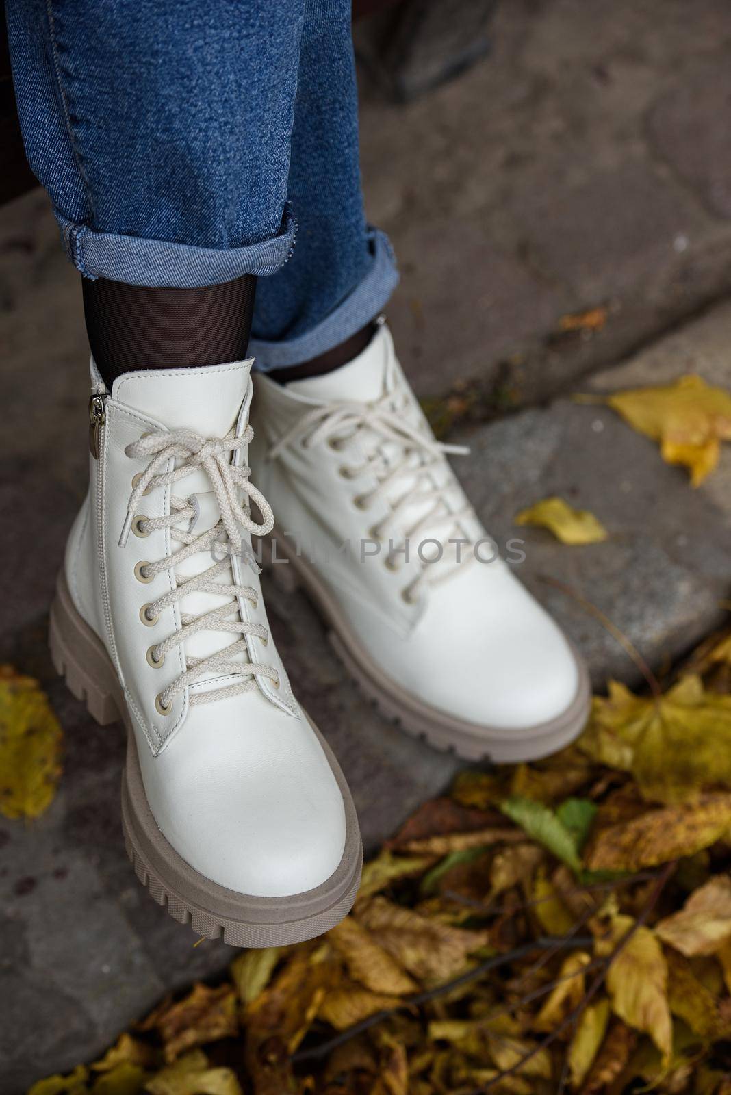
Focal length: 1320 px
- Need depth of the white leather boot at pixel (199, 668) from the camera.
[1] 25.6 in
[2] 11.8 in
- [1]
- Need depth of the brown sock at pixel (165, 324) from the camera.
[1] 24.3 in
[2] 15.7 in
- [1]
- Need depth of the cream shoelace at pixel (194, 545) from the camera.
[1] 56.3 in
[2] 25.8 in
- [2]
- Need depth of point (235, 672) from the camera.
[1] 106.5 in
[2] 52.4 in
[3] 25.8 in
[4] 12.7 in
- [3]
